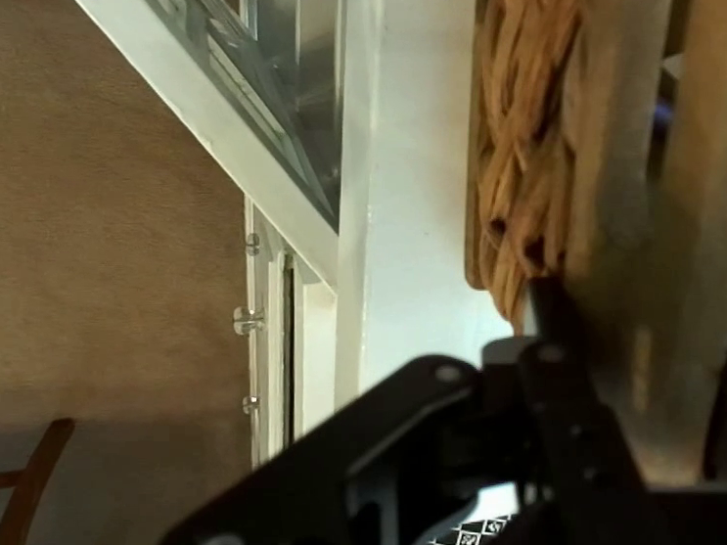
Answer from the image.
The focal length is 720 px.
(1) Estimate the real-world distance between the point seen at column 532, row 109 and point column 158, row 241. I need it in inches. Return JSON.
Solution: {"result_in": 53.1}
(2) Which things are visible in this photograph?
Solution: The photograph shows a black gripper, a woven brown item, white framed structures with clear knobs, a brown surface, and part of a wooden piece of furniture.
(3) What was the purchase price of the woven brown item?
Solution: The photograph cannot show its price.
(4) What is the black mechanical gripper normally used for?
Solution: Grasping and holding objects.
